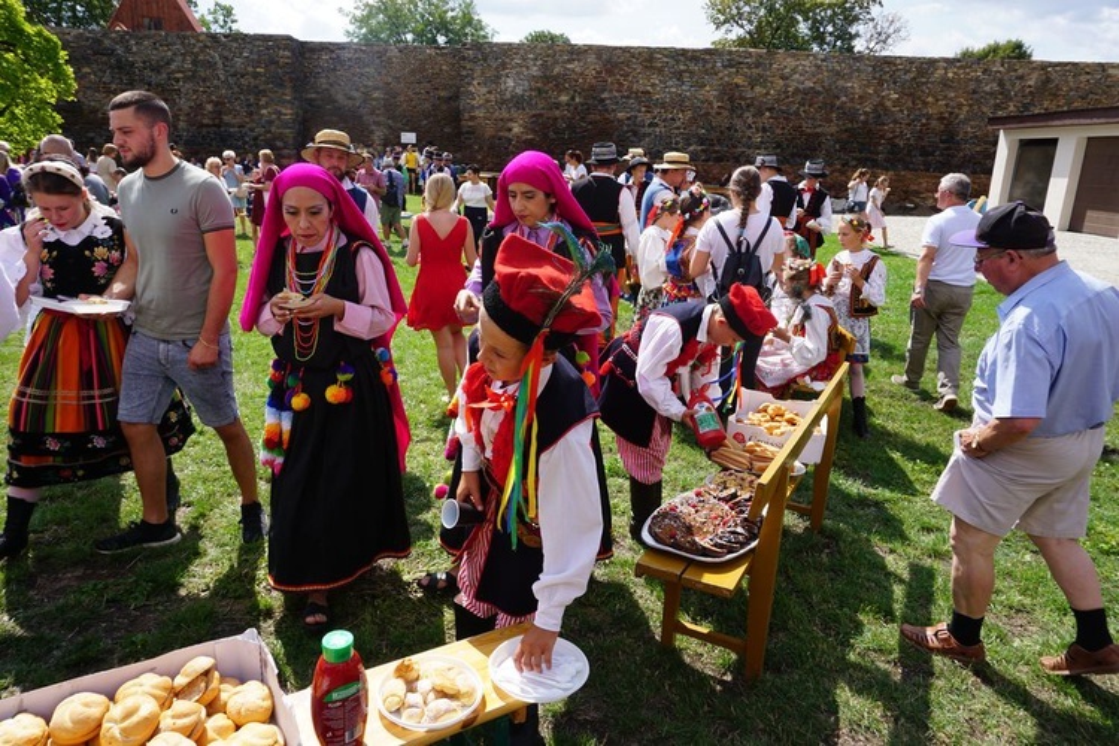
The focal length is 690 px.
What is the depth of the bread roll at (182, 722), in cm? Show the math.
Edge pixels: (161, 714), (204, 723)
Physical size ≈ 10.9 cm
Size in the image = √((204 − 161)² + (723 − 714)²) = 44 px
Depth = focal length × physical size ÷ size in the image = 690 × 10.9 ÷ 44 = 170.9 cm
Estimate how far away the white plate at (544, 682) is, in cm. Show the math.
Edge pixels: (488, 669), (590, 672)
Physical size ≈ 29.2 cm
Size in the image = √((590 − 488)² + (672 − 669)²) = 102 px
Depth = focal length × physical size ÷ size in the image = 690 × 29.2 ÷ 102 = 197.5 cm
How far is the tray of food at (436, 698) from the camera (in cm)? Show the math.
Edge pixels: (377, 694), (483, 693)
Physical size ≈ 29.7 cm
Size in the image = √((483 − 377)² + (694 − 693)²) = 106 px
Depth = focal length × physical size ÷ size in the image = 690 × 29.7 ÷ 106 = 193.3 cm
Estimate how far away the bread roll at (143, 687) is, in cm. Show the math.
Edge pixels: (117, 690), (172, 697)
Physical size ≈ 14.5 cm
Size in the image = √((172 − 117)² + (697 − 690)²) = 55 px
Depth = focal length × physical size ÷ size in the image = 690 × 14.5 ÷ 55 = 181.9 cm
